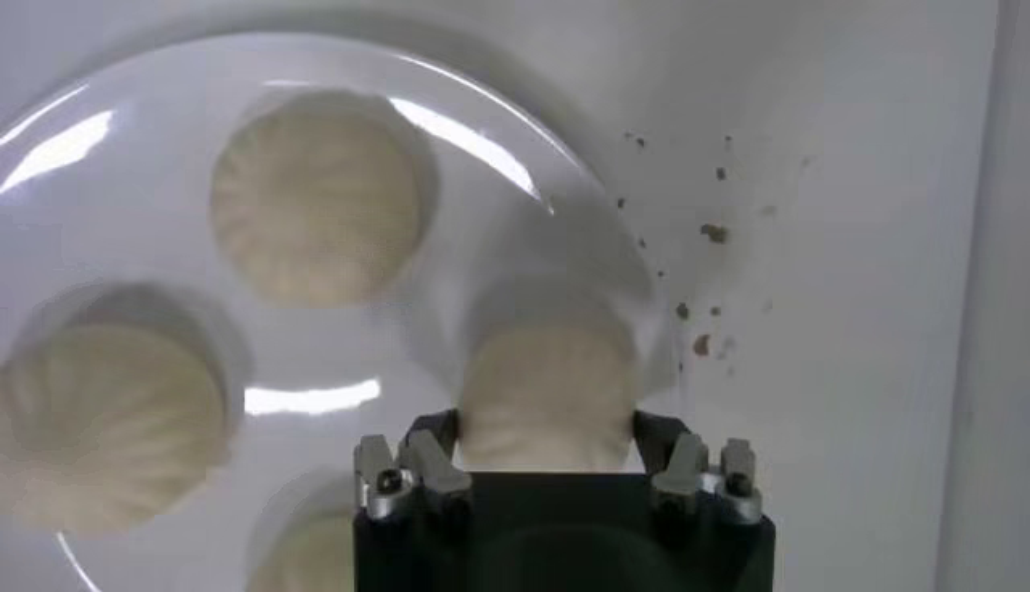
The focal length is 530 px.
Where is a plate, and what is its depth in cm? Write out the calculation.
Location: (483, 155)
Opposite edges: (340, 39), (340, 507)
Size in the image = 507 - 39 = 468 px
True size ≈ 20.3 cm
Depth = focal length · true size / size in the image = 530 · 20.3 / 468 = 23.0 cm
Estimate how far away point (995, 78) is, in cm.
27.6
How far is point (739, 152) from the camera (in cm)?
26.3
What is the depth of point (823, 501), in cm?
28.0
